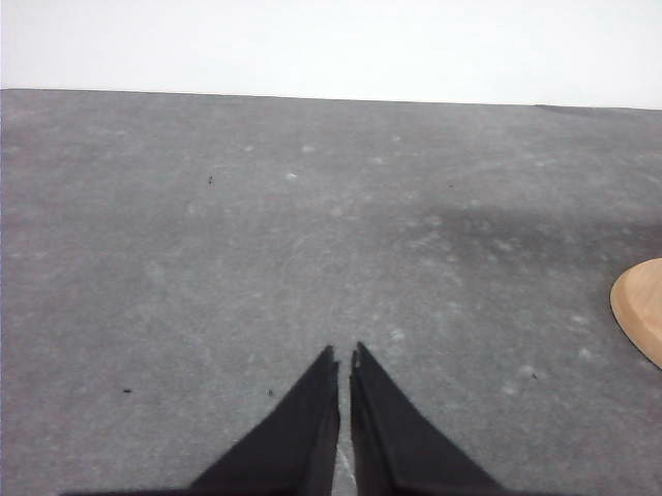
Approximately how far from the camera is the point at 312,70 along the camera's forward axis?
26.71 inches

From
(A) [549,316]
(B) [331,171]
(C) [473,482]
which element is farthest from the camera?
(B) [331,171]

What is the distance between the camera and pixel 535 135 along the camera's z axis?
0.617 metres

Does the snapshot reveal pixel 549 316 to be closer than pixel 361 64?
Yes

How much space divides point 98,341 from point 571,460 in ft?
0.854

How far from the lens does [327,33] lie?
0.652 meters

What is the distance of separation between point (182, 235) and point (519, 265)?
0.869ft

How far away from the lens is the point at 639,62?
2.325 ft

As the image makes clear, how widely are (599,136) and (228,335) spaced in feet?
1.867

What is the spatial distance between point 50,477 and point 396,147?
45.7 centimetres

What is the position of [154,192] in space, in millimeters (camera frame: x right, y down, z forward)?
(-173, -50, 429)

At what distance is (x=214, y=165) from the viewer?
0.485 m

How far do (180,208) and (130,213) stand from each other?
39 mm

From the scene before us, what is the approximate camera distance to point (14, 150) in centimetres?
49.0

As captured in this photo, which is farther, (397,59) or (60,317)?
(397,59)

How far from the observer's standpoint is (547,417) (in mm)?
247

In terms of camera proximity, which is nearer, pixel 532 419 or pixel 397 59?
pixel 532 419

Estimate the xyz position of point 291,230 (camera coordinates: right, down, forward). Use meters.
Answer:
(-0.044, -0.014, 0.388)

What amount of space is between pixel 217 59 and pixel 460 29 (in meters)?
0.343

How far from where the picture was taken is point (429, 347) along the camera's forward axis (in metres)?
0.284

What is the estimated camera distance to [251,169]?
1.585 ft

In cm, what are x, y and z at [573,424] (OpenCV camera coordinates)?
(11.9, 9.2, 24.5)

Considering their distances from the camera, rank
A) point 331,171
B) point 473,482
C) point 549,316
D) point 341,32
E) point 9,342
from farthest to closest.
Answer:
point 341,32 → point 331,171 → point 549,316 → point 9,342 → point 473,482
